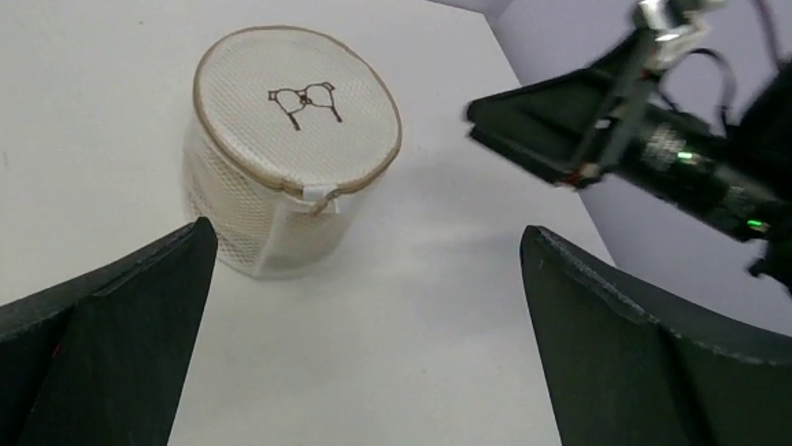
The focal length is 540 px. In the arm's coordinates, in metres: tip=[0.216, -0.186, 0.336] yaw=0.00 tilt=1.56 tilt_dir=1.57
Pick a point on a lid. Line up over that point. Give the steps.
Lid: pixel (291, 104)
Where the gripper would land: (128, 445)
Error right in the picture ≈ 0.022 m
Error up in the picture ≈ 0.208 m
Picture right, in the arm's axes = (cos(yaw), sin(yaw)) = (cos(0.00), sin(0.00)) = (1.000, 0.000)
Picture up, in the arm's axes = (-sin(yaw), cos(yaw)) = (0.000, 1.000)
Move = error right × picture right + error up × picture up = 0.022 × (1.000, 0.000) + 0.208 × (0.000, 1.000) = (0.022, 0.208) m
New position = tip + move = (0.216, -0.186) + (0.022, 0.208) = (0.238, 0.022) m
Distance to move = √(0.022² + 0.208²) = 0.209 m
Lined up before moving (within 0.02 m)? 0.209 ≥ 0.02, so no
